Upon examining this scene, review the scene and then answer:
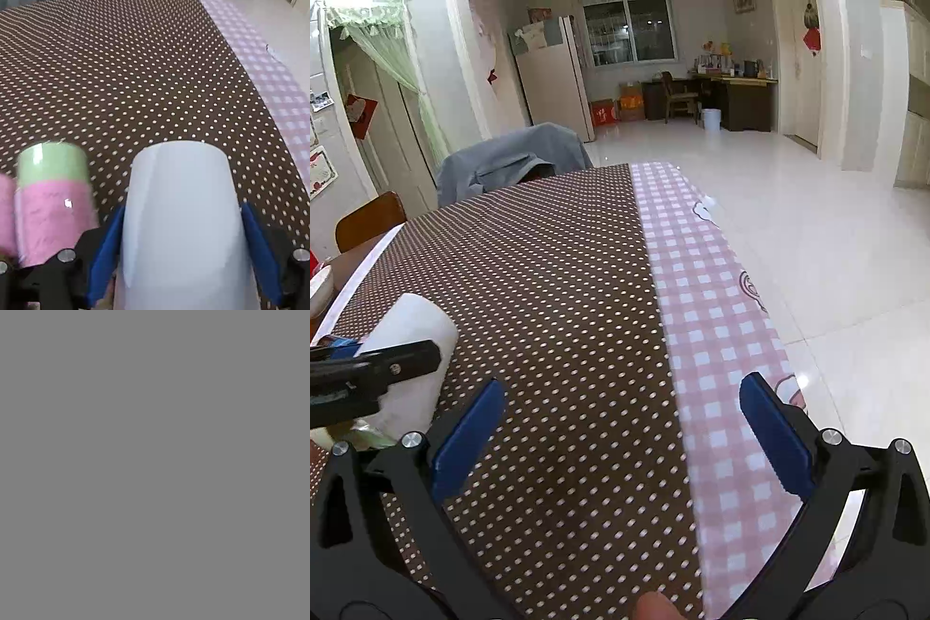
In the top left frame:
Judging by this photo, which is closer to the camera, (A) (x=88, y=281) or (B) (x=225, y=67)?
(A) (x=88, y=281)

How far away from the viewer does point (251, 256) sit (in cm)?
9.2

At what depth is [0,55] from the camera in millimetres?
327

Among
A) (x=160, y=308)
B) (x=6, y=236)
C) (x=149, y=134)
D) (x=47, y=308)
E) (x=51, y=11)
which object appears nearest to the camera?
(x=47, y=308)

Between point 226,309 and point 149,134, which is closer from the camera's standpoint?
point 226,309

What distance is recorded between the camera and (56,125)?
0.858 feet

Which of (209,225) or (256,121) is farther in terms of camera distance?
(256,121)

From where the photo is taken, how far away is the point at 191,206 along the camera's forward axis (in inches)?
3.77

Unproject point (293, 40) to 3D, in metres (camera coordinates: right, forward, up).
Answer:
(1.291, 1.836, 1.100)

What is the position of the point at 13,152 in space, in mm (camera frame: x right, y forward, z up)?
(-160, 240, 2)

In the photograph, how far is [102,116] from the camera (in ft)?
0.890

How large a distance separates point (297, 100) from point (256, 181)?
0.174 metres

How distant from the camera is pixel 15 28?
37.1 centimetres

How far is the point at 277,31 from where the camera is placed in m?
1.876

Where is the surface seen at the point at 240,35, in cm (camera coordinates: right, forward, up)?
(15.7, 39.6, 22.6)

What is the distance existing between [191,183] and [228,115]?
206mm

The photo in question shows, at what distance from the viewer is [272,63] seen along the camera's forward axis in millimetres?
359

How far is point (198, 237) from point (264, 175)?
0.189 metres

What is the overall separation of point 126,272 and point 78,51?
33.4cm

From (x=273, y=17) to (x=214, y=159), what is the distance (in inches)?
106.91

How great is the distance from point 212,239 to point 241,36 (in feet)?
1.387

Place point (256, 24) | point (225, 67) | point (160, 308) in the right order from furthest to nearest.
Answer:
1. point (256, 24)
2. point (225, 67)
3. point (160, 308)

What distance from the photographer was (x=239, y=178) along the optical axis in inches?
9.54
